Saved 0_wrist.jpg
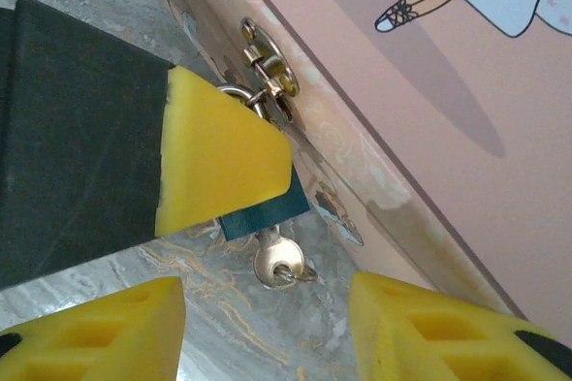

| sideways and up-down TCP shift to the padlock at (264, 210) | left by 0.1 cm, then up by 1.4 cm |
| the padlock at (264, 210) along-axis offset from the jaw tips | 1.5 cm |
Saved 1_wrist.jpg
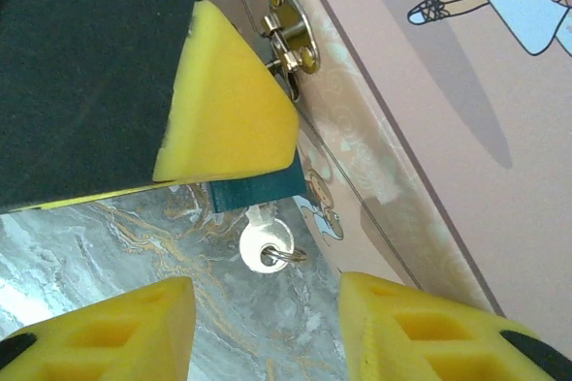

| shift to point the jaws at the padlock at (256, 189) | left by 0.3 cm, then up by 2.5 cm |
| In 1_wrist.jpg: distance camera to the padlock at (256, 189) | 9.1 cm |
